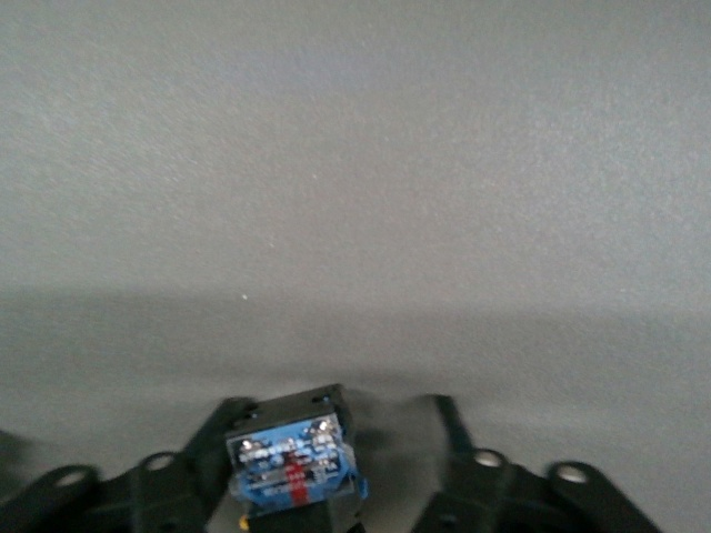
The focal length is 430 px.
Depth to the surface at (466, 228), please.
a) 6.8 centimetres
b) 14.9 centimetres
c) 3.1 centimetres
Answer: b
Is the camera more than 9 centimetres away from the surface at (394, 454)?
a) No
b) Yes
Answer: b
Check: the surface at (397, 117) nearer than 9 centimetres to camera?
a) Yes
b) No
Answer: b
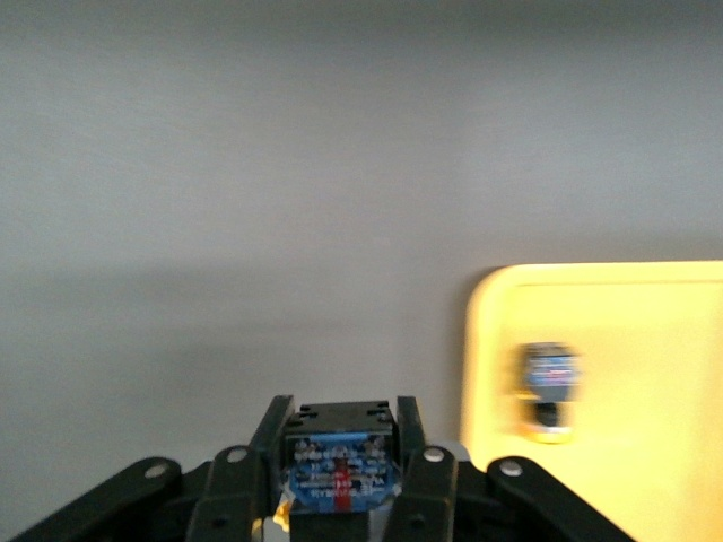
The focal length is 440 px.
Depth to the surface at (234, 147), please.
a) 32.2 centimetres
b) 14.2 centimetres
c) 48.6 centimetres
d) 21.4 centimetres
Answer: a
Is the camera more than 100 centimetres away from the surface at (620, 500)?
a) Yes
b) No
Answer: b
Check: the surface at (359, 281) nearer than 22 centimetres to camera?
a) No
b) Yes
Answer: a
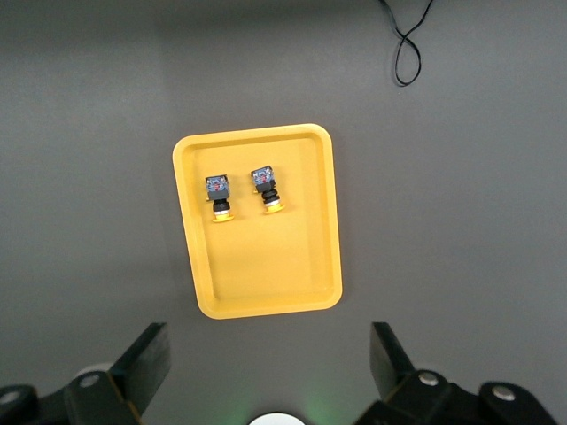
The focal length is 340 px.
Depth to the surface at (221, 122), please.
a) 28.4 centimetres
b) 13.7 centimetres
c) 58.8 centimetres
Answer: c
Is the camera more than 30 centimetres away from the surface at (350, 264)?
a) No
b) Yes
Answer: b
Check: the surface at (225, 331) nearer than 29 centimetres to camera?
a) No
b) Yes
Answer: a
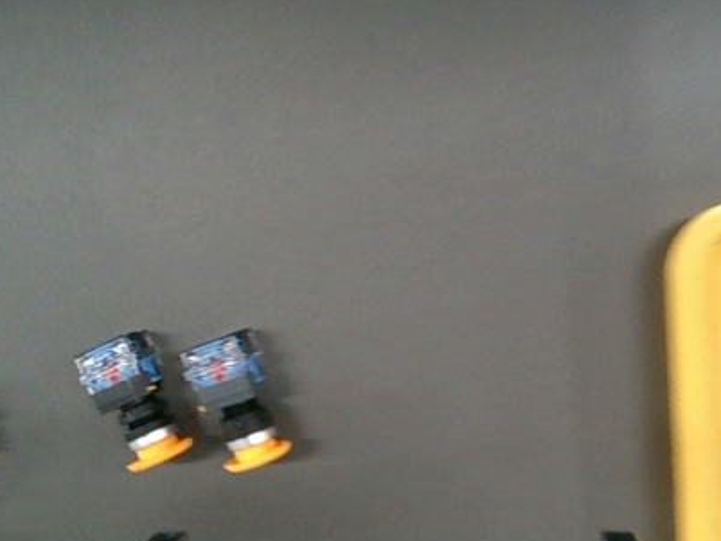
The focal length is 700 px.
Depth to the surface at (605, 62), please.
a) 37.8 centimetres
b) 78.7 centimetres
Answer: a
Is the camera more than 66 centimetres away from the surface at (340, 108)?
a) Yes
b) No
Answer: b
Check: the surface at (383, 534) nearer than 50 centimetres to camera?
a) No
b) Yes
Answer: b
